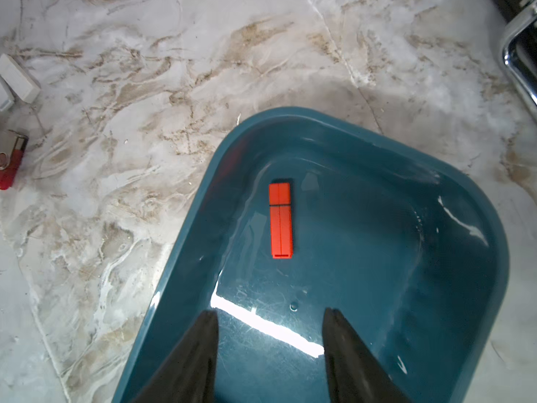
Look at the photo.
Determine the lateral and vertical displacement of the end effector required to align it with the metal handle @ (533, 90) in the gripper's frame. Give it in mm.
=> Right 181mm; up 66mm
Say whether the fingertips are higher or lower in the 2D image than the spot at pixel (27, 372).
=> Higher
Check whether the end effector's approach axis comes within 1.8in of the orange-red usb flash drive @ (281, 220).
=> Yes
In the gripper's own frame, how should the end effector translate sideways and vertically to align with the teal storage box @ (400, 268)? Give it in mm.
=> Right 94mm; down 46mm
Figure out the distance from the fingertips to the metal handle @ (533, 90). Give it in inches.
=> Approx. 8.9in
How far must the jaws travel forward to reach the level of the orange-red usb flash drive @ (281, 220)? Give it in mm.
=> Approx. 97mm
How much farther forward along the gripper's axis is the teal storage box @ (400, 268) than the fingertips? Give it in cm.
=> Approx. 7.4cm
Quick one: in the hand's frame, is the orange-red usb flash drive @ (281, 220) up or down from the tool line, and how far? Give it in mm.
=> Down 21mm
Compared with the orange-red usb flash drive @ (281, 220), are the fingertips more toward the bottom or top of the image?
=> Bottom
